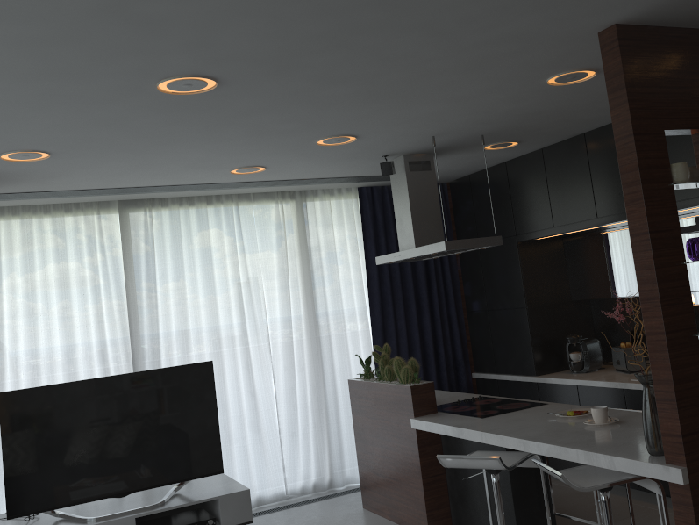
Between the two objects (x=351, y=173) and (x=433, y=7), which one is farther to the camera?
(x=351, y=173)

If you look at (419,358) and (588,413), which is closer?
(588,413)

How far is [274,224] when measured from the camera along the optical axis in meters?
6.70

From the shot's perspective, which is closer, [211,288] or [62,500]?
[62,500]

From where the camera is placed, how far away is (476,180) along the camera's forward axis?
269 inches

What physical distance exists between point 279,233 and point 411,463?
238 cm

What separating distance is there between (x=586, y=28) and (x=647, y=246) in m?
0.93

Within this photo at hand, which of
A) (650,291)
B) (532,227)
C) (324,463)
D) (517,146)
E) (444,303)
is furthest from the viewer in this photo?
(444,303)

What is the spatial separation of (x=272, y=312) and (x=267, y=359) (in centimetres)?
39

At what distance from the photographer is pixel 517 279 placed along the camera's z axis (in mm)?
6438

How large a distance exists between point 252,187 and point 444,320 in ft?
7.32

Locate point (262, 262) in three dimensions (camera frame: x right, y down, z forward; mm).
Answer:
(-732, -7, 6600)

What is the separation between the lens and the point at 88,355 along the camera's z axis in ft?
19.7

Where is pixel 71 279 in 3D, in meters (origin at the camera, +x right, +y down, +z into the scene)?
(-2.13, 0.13, 6.05)

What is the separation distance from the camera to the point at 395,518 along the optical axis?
5.46 meters

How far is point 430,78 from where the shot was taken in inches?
142

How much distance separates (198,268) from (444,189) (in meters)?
2.44

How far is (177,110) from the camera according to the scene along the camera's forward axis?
12.1ft

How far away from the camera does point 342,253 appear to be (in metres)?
6.91

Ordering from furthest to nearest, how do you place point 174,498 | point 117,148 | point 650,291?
1. point 174,498
2. point 117,148
3. point 650,291

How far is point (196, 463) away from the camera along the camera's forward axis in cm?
492

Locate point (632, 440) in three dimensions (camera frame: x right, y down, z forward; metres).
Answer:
(1.31, 0.82, 3.59)

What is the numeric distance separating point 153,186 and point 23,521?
2.31m
